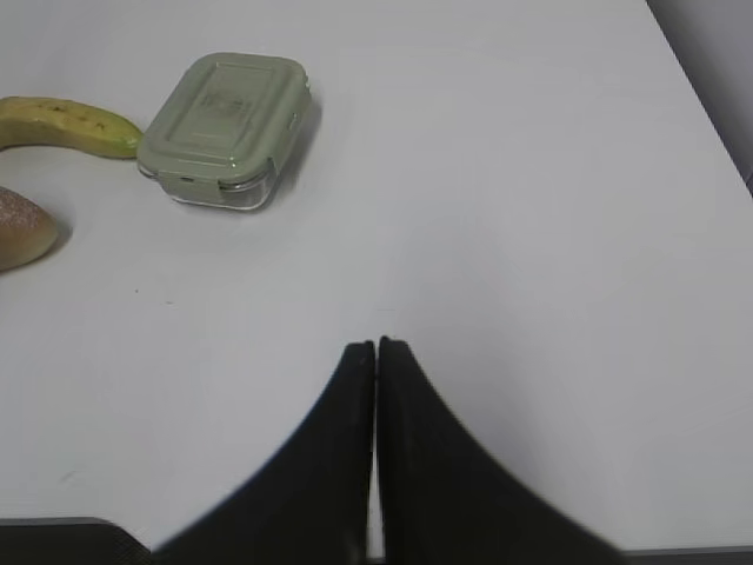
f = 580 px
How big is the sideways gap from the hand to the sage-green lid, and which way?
Left 10.1 centimetres.
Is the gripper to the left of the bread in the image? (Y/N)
N.
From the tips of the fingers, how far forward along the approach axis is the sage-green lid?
33.7 centimetres.
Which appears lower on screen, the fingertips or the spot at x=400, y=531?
The spot at x=400, y=531.
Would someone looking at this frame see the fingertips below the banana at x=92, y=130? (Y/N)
Y.
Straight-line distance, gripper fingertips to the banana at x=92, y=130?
44.6 centimetres.
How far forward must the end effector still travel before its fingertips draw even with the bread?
29.4 centimetres.
